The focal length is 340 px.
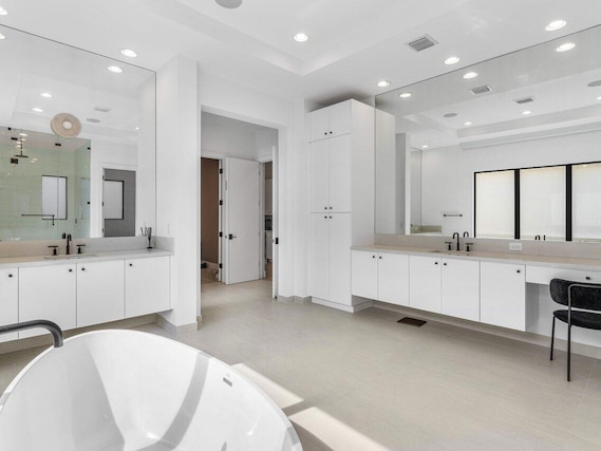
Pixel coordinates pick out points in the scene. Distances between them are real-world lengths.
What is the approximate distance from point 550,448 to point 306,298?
3.36 meters

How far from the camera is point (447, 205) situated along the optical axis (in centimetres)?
408

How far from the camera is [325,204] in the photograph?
4.67 metres

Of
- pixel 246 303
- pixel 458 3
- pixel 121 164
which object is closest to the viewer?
pixel 458 3

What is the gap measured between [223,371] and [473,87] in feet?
13.0

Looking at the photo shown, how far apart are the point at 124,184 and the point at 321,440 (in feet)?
11.4

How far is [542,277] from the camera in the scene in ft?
9.43

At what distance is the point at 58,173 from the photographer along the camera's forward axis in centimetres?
351

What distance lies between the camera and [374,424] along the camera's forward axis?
205cm

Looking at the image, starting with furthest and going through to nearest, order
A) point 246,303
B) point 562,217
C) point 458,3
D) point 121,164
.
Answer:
point 246,303 → point 121,164 → point 562,217 → point 458,3

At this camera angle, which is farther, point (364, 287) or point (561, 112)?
point (364, 287)

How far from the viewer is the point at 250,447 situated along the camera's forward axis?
148 centimetres

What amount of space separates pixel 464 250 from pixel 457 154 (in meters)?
1.16

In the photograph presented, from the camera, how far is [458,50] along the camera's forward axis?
338 centimetres

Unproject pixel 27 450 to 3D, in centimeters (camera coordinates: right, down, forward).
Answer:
(-122, 101, 152)

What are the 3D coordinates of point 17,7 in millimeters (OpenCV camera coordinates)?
(-2344, -1803, 2809)

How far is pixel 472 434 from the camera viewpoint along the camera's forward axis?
1.94 metres

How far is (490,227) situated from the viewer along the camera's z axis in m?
3.69

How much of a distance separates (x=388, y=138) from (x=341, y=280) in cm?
208

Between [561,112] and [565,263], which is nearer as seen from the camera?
[565,263]

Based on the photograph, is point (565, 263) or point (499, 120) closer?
point (565, 263)

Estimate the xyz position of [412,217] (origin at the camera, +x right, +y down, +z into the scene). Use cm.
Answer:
(149, -11, 443)

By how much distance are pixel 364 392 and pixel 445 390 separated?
0.59 meters
